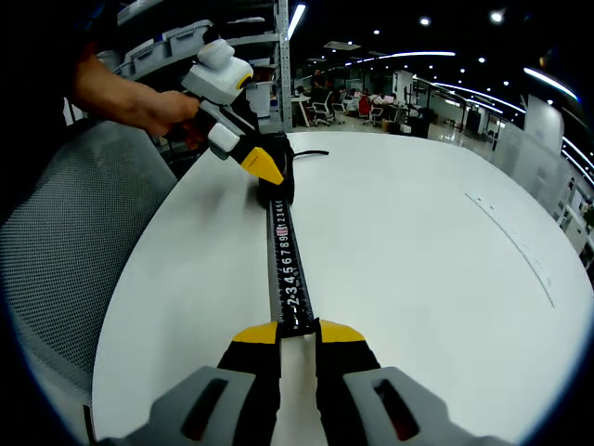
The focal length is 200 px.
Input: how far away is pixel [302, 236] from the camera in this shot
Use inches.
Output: 8.3
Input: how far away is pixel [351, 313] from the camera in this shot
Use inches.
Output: 5.6
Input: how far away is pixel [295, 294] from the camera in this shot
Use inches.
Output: 5.2
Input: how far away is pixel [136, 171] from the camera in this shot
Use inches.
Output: 9.9
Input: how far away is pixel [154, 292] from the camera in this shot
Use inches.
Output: 6.0
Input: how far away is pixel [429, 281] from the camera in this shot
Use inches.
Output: 6.2
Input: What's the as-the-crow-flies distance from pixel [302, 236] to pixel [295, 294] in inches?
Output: 3.5
